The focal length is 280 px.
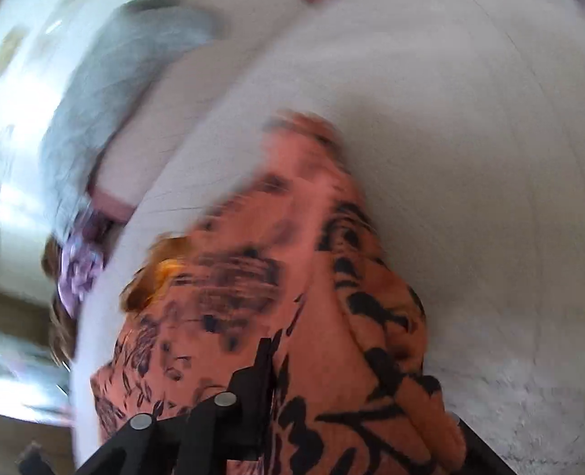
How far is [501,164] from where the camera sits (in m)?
0.12

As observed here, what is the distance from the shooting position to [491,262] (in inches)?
4.20

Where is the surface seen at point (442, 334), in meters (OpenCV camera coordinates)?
(0.069, 0.043, 0.110)

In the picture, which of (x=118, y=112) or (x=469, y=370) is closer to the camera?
(x=469, y=370)

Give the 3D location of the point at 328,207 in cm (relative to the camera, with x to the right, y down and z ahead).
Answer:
(1.9, -1.7, 15.2)

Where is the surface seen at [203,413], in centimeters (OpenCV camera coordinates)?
(-2.6, 5.0, 6.6)

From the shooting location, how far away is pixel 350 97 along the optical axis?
0.22 m

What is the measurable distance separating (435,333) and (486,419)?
1.94 inches

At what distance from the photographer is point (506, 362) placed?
3.32 inches

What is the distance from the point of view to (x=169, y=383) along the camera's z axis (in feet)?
0.61

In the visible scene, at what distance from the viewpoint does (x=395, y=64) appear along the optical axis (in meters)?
0.20

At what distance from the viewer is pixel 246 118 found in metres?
0.35

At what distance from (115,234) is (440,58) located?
781 millimetres

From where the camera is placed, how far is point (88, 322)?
584 millimetres

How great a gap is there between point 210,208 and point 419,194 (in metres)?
0.23

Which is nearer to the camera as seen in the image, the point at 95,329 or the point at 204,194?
the point at 204,194

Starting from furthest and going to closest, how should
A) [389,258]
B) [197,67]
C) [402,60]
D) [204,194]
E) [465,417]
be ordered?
1. [197,67]
2. [204,194]
3. [402,60]
4. [389,258]
5. [465,417]

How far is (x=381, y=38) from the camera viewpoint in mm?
228

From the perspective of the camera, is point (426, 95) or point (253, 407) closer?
point (253, 407)

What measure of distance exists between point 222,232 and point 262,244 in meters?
0.06

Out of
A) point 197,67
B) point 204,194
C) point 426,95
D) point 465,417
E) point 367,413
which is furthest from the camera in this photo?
point 197,67

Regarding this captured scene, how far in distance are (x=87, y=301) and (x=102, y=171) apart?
0.39m

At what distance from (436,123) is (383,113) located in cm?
4.6
